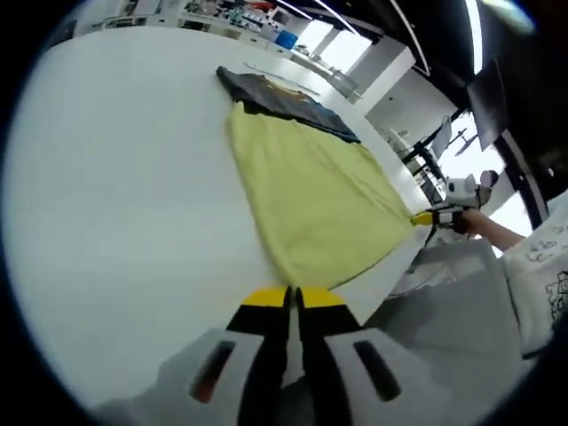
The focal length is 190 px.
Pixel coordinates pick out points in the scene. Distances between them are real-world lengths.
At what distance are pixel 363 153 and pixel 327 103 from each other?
0.955 ft

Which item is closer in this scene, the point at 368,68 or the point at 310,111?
the point at 310,111

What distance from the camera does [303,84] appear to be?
0.560m

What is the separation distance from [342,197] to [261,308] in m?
0.188

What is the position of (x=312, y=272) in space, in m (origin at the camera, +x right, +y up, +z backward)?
(0.017, -0.054, -0.148)

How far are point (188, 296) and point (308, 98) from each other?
512mm

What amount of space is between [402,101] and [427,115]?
804 millimetres

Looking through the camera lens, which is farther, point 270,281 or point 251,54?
point 251,54

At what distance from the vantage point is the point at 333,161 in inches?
11.14

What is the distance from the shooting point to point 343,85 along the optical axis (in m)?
2.455

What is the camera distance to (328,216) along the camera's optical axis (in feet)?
0.660

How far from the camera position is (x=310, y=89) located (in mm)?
561

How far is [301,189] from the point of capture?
0.201m

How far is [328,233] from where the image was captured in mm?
185

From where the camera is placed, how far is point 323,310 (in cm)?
8.1

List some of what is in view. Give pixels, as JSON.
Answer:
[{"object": "white table", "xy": [115, 195]}]

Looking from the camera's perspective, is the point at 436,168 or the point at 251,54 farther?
the point at 436,168

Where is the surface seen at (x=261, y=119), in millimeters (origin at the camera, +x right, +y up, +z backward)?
(-43, 122, -238)
